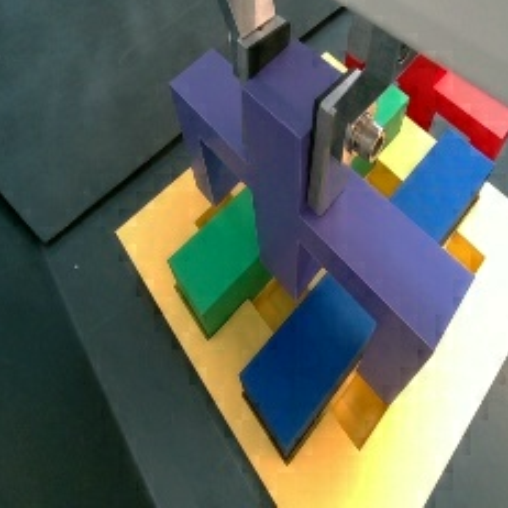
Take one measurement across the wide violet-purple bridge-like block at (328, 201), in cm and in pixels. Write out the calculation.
Actual size ≈ 15.4 cm
Opposite edges: (205, 56), (440, 332)
Apparent size = sqrt((440 - 205)^2 + (332 - 56)^2) = 362 px
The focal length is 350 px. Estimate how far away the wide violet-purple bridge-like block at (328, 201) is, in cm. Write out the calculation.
Depth = focal length * actual size / apparent size = 350 * 15.4 / 362 = 14.9 cm
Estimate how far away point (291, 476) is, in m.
0.186
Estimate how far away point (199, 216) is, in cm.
26.0
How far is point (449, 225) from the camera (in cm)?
21.7
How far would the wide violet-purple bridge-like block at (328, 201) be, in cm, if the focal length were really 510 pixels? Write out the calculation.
Depth = focal length * actual size / apparent size = 510 * 15.4 / 362 = 21.7 cm
